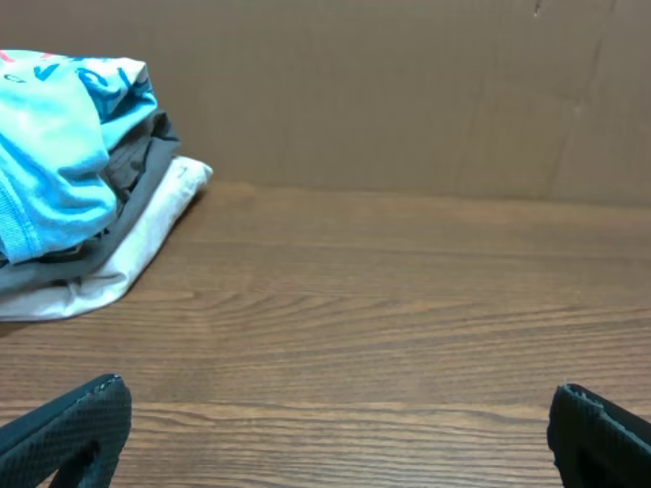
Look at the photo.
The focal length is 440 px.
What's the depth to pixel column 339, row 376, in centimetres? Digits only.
32.4
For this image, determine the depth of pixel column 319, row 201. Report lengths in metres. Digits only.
0.583
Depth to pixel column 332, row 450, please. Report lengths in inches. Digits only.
10.7
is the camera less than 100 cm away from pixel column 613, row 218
yes
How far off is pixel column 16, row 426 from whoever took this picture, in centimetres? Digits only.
7.0
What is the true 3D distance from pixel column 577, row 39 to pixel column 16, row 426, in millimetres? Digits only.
656
